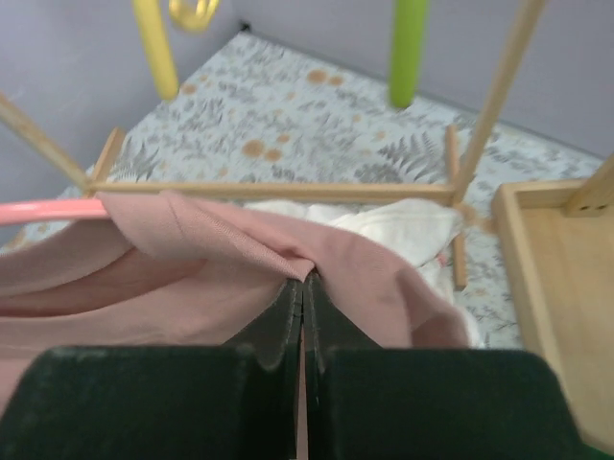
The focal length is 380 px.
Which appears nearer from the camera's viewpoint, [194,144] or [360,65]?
[194,144]

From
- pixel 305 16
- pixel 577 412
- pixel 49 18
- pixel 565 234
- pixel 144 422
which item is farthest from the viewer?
pixel 305 16

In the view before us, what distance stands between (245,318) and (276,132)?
0.551 metres

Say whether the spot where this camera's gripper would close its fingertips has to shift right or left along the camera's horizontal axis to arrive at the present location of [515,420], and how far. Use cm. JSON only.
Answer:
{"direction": "right", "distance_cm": 1.8}

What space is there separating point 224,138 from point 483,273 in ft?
1.572

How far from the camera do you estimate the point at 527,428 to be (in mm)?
30

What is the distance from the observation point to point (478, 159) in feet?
1.471

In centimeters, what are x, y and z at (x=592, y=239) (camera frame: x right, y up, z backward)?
(38.0, -0.7, -49.7)

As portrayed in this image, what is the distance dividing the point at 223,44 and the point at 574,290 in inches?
32.40

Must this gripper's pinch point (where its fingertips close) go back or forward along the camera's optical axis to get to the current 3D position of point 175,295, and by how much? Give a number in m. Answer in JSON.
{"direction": "forward", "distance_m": 0.021}

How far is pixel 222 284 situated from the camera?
16.5 cm

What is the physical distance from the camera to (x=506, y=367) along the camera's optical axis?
0.033 metres

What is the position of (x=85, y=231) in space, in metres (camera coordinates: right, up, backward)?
(-0.094, 0.001, -0.158)

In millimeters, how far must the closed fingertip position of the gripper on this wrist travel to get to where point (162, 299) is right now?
69

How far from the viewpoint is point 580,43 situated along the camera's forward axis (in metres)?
0.487

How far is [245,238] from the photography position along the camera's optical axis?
144 mm

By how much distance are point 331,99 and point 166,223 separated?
1.997 feet

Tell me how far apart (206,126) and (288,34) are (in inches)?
10.98

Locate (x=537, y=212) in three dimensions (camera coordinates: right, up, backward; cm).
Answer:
(32.3, 3.1, -52.4)

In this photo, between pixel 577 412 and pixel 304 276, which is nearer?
pixel 304 276

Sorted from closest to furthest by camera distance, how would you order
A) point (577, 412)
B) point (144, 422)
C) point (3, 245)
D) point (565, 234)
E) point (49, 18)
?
point (144, 422)
point (577, 412)
point (565, 234)
point (49, 18)
point (3, 245)

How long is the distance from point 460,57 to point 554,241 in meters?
0.322

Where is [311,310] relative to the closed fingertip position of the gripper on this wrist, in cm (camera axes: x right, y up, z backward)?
(0.2, -0.1, 4.7)

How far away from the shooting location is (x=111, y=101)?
70.5 cm

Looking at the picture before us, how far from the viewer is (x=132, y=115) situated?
0.755 m

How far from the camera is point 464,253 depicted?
0.497m

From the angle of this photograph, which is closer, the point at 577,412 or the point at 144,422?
the point at 144,422
